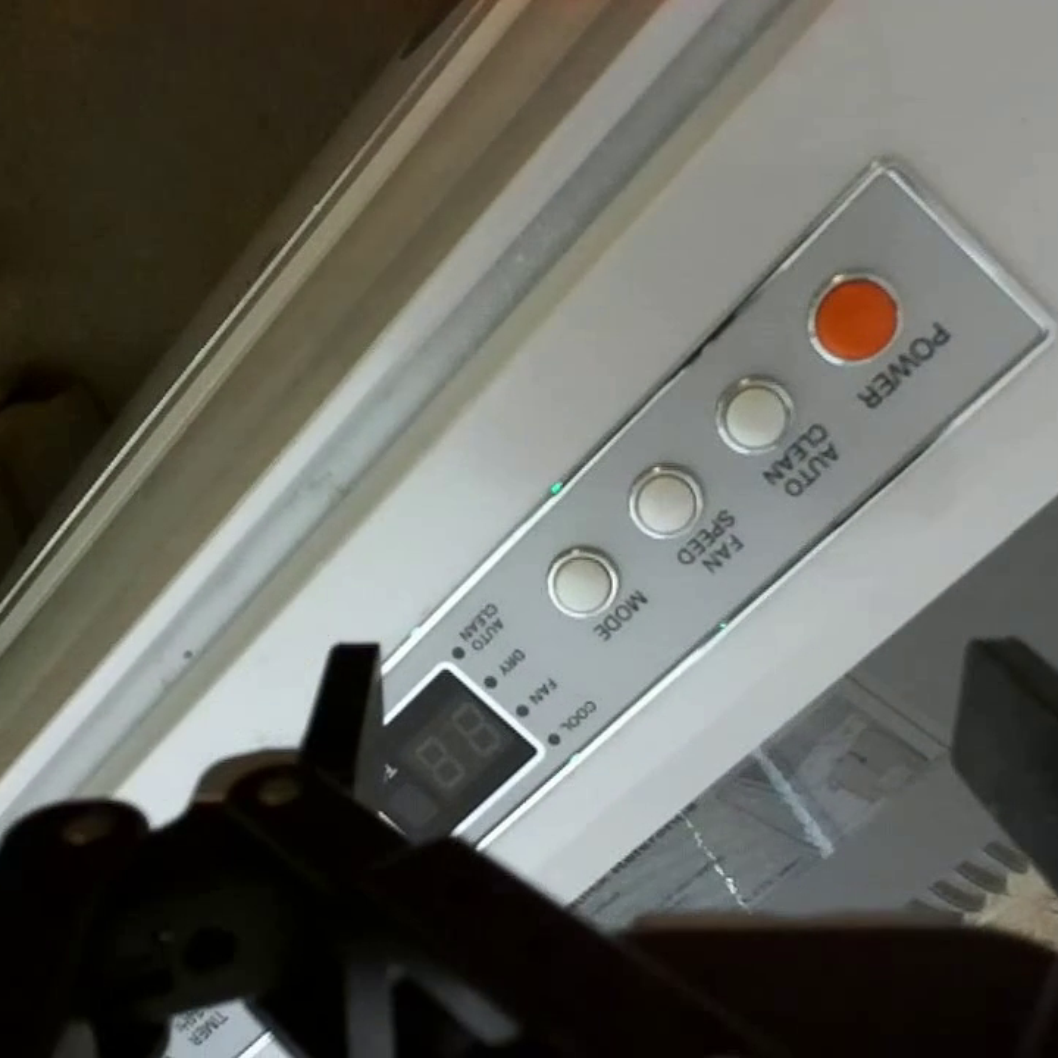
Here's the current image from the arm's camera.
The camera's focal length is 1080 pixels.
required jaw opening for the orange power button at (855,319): 1.7 centimetres
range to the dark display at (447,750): 25.3 centimetres
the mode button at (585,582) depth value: 23.5 centimetres
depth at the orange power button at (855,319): 21.0 centimetres
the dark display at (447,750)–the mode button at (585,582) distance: 5.3 centimetres
